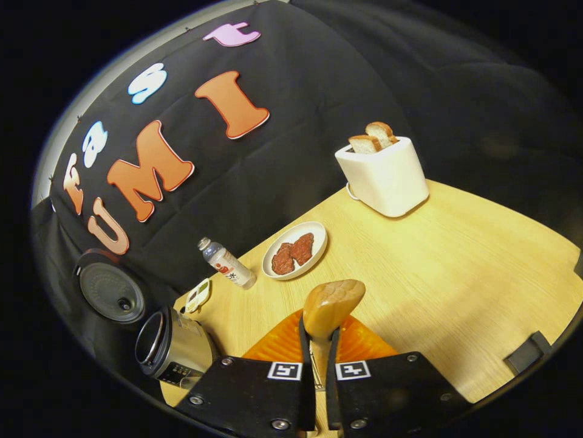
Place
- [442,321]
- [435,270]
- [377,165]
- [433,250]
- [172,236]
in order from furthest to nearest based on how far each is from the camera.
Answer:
[172,236] → [377,165] → [433,250] → [435,270] → [442,321]

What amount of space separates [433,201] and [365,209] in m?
0.188

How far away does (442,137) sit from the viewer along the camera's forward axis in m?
0.491

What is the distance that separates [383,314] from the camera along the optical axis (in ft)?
0.766

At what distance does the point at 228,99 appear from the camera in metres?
0.535

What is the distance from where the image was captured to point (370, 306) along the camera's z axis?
0.261 metres

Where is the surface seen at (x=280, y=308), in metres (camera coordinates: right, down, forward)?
(-0.028, 0.219, 0.383)

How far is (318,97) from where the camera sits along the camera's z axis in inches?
22.31

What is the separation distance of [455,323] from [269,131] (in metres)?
0.741

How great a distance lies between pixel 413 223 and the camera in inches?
13.40

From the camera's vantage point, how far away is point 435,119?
46.5 cm

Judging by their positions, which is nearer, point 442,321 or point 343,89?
point 442,321

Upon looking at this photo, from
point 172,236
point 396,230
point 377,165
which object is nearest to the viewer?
point 377,165

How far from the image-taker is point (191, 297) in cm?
68.6

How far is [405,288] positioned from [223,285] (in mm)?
600

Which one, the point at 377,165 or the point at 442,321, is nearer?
the point at 442,321

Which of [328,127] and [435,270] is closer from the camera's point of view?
[435,270]

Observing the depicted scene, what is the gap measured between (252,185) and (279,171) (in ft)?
0.368

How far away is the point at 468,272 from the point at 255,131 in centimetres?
71.8

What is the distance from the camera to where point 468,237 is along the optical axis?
0.734 feet

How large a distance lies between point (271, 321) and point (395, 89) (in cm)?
94.9

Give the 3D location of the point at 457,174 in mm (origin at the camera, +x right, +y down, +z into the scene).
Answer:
(632, -207, 527)

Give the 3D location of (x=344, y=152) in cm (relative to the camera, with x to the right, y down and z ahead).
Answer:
(11.8, -17.5, 41.6)
